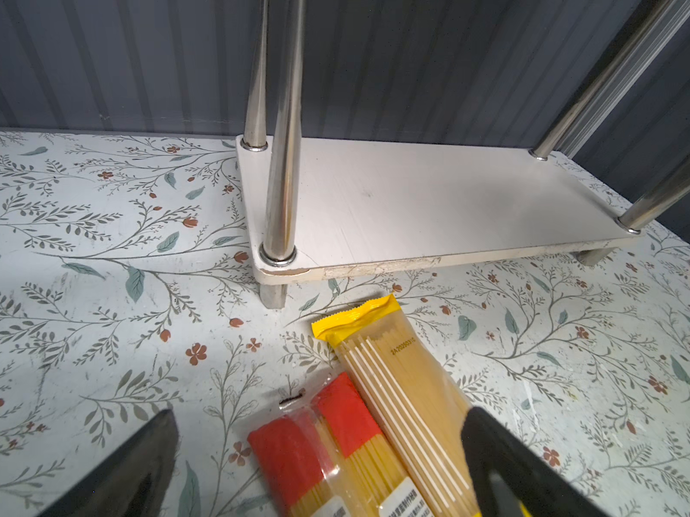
what is distance between the spot at pixel column 368, row 126 and the spot at pixel column 105, row 63
(in centimetres) -> 42.2 cm
What distance is the white shelf seen at column 420, row 202 from the camera at (centimetres)? -> 33.2 cm
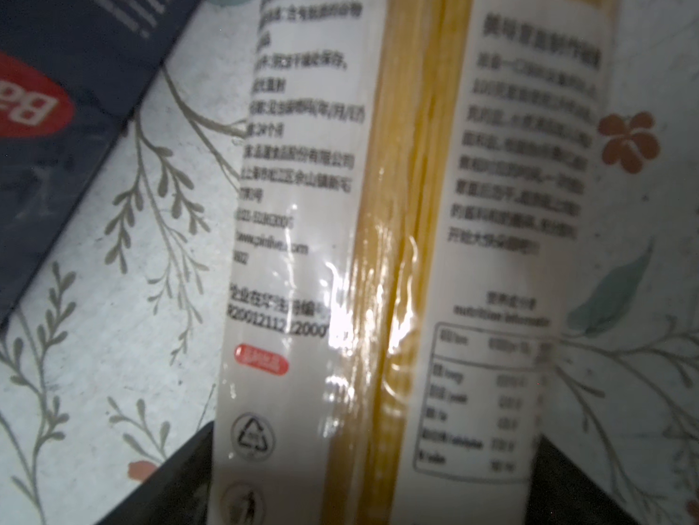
what is distance between the spot at pixel column 280, row 205 and the spaghetti bag seen at column 398, row 200
(in centimetres) -> 2.4 cm
What distance is the spaghetti bag seen at column 398, row 200 from the camera at (centimetres)? -> 6.1 cm
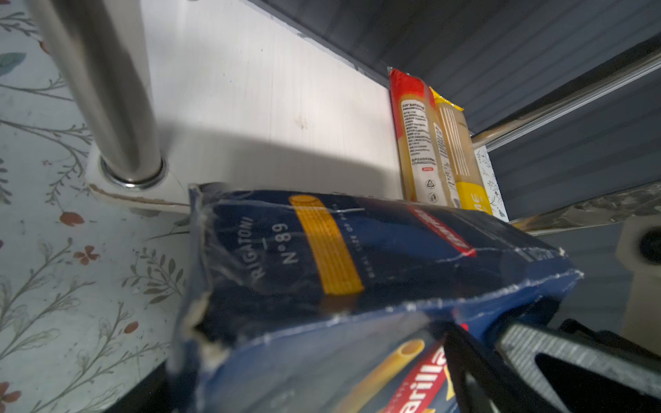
what is distance between the spot at pixel column 170, row 374 and the red-ended bag seen at column 415, row 136
(in centimetres) -> 29.1 cm
What distance is the red-ended bag seen at column 415, row 136 from the camera at (centimetres)? -> 28.3 cm
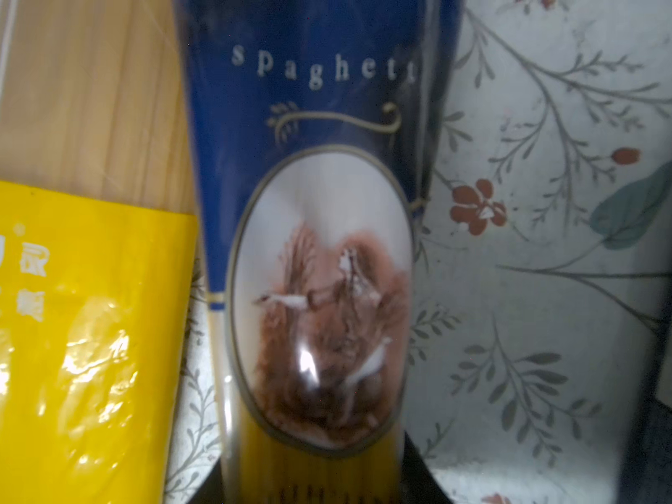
what is distance between the spot at pixel column 622, row 94 and the spot at pixel column 641, row 414
(in centimetres) -> 10.2 cm
What distance is the spot at pixel column 70, row 208 from the camera at (centimetres)? -> 8.1 cm
